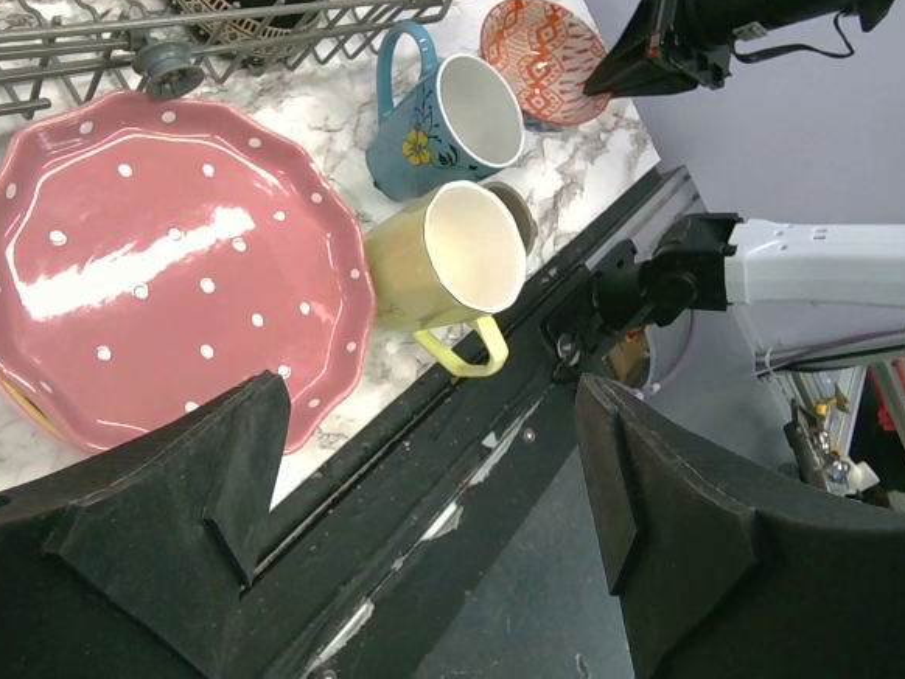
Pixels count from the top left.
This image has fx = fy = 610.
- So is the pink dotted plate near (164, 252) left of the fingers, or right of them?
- left
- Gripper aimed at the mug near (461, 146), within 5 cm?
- no
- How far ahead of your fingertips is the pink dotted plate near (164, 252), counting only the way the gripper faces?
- 14.0 cm
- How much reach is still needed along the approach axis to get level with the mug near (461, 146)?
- 25.1 cm
